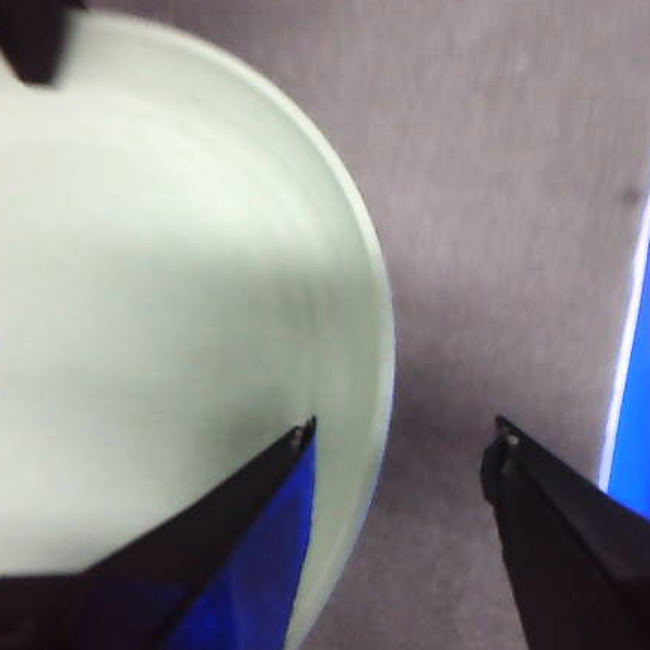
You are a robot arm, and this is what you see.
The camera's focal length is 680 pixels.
Is the green plate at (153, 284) sitting left or right of the fingertips?
Answer:
left
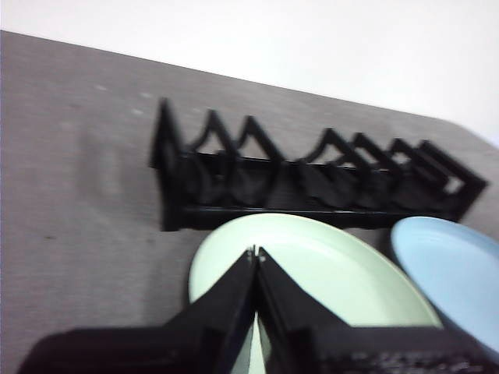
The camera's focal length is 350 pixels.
Is the green plate at (348, 276) sitting left or right of the fingertips?
Answer:
right
